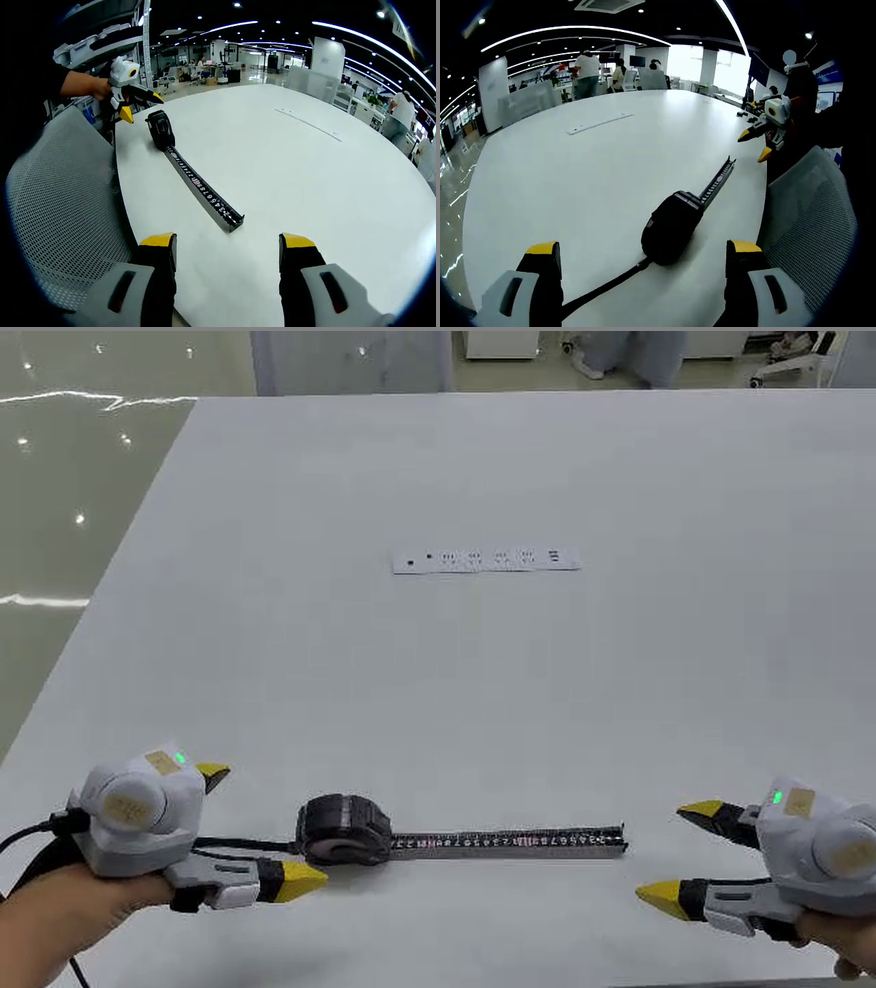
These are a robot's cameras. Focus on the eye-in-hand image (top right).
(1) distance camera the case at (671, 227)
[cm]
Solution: I'd estimate 13.5 cm.
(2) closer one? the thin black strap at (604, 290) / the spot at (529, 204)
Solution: The thin black strap at (604, 290) is nearer.
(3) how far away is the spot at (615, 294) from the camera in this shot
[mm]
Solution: Looks like 127 mm.
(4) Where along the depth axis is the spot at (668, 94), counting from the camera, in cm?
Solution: Maybe 127.3 cm.
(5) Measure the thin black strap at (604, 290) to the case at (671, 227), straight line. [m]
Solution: 0.119 m or so.
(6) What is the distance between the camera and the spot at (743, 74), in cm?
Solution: The spot at (743, 74) sits about 331.9 cm away.
